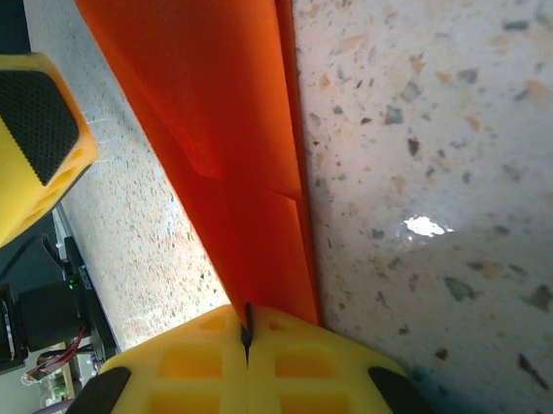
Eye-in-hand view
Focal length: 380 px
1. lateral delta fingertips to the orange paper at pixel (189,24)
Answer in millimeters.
left 14
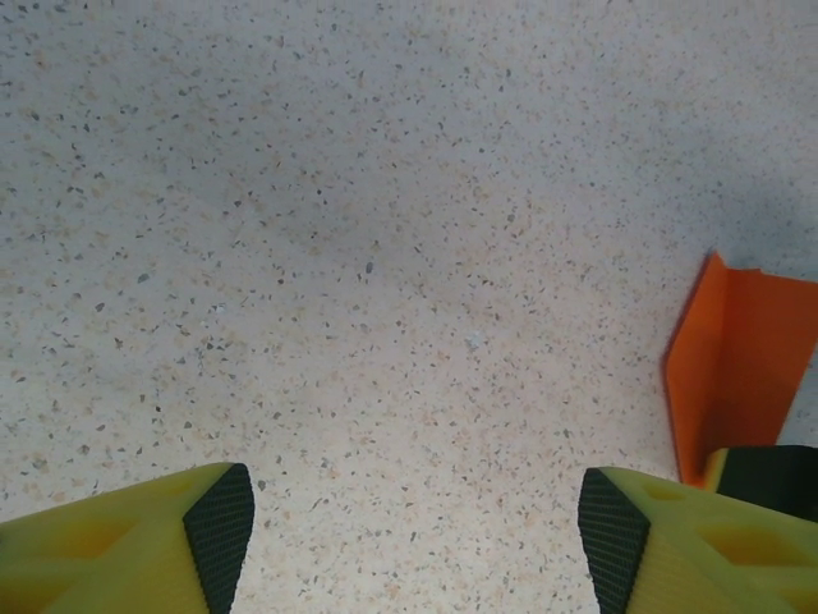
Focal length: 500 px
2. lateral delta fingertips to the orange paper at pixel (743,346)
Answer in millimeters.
right 205
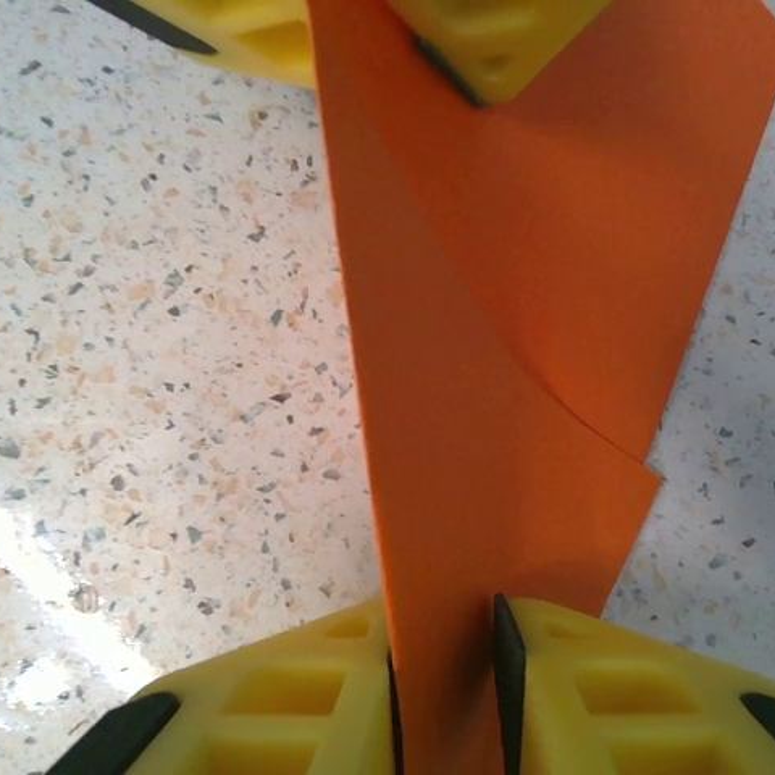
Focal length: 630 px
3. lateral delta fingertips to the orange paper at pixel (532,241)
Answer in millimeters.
right 13
